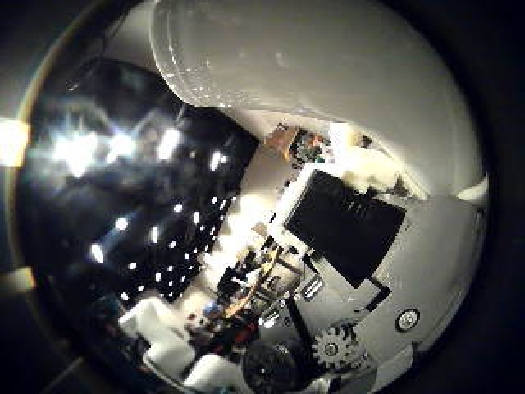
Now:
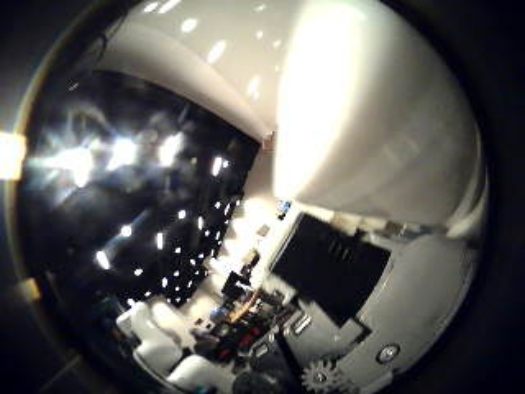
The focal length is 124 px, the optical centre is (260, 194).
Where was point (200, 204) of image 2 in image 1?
[197, 198]
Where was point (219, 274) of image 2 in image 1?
[212, 270]
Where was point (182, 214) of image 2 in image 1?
[178, 208]
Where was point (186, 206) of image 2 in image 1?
[182, 200]
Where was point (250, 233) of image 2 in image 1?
[245, 230]
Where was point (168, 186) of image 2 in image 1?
[165, 179]
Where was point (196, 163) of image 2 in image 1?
[194, 157]
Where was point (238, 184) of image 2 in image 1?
[235, 180]
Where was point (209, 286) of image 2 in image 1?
[202, 281]
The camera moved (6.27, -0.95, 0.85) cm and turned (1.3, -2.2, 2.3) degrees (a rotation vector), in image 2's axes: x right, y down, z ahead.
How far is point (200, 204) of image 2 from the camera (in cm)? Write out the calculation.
In image 1: (197, 198)
Lens distortion: small
Corrected for the turn = (197, 198) rotated by (-1.3, 2.2, -2.3) degrees = (203, 203)
Parallax in x = 203 - 200 = 3 px, too small to triangulate
Depth by eye ≈ 444.2 cm
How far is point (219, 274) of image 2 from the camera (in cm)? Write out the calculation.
In image 1: (212, 270)
Lens distortion: too large to triangulate
Depth by eye ≈ 628.9 cm
